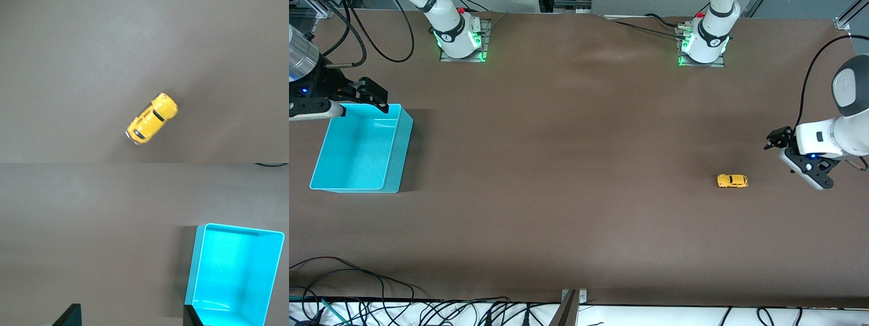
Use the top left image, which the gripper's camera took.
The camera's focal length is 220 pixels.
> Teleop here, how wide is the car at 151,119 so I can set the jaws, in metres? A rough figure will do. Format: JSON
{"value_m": 0.05}
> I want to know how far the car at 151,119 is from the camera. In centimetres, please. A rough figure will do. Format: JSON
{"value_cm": 40}
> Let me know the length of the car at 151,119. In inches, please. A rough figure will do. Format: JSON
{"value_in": 4}
